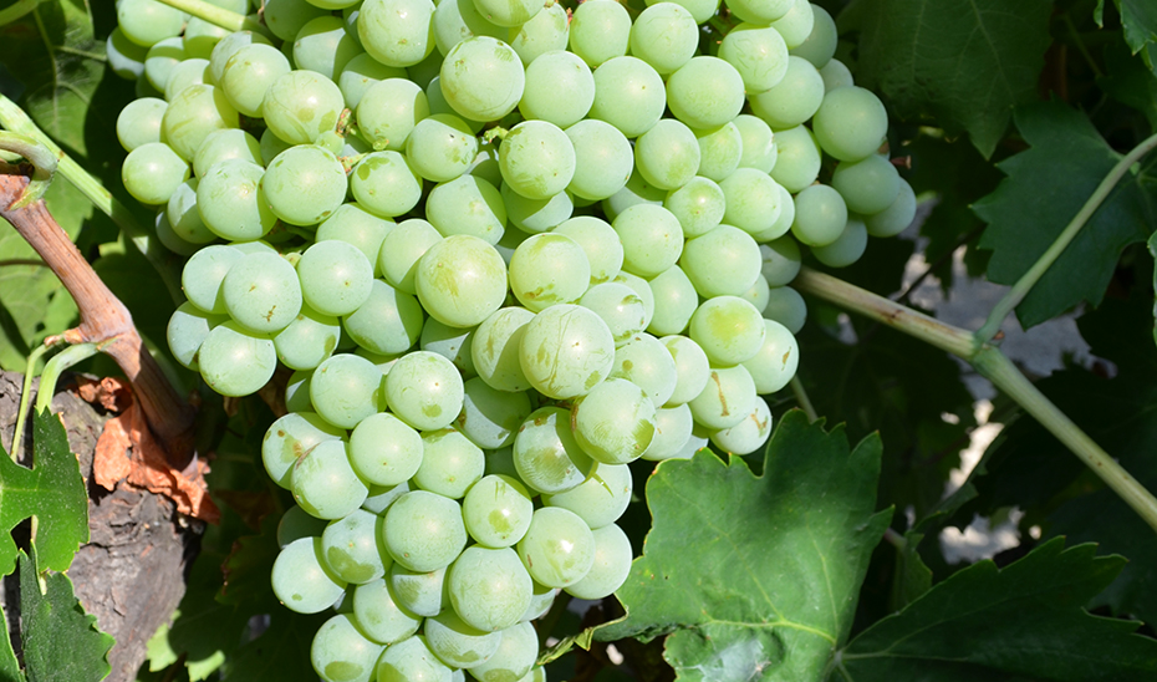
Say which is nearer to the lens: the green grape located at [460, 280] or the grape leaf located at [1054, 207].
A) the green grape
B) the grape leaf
A
